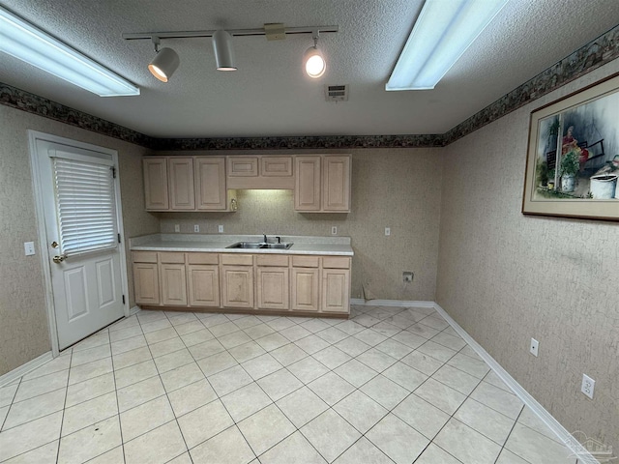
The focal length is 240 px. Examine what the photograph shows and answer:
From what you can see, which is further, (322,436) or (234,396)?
(234,396)

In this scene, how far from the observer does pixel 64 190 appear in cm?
246

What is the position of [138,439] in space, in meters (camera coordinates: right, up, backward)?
(-1.08, -1.31, -1.53)

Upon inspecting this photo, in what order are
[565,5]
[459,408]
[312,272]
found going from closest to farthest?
[565,5], [459,408], [312,272]

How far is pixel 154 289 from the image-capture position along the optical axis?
3342mm

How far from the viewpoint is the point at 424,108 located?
2439 millimetres

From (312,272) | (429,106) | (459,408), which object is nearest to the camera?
(459,408)

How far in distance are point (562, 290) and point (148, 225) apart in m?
4.59

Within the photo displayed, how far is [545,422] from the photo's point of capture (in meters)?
1.67

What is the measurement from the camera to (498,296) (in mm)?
2213

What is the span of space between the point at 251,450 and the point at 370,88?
2717 mm

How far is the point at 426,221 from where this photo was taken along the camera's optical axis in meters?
3.51

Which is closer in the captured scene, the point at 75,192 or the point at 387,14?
the point at 387,14

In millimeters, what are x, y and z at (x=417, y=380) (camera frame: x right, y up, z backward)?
(924, -1271, -2074)

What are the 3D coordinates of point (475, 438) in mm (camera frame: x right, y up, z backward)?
(1070, -1332, -1562)

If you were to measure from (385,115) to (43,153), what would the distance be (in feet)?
11.1

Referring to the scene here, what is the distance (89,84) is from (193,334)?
2.56 m

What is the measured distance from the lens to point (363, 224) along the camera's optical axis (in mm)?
3596

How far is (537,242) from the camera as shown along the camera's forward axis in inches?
71.4

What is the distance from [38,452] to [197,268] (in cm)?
201

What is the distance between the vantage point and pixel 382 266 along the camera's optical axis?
3.62m

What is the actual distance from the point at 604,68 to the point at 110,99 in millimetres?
3632

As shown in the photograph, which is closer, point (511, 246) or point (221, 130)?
point (511, 246)
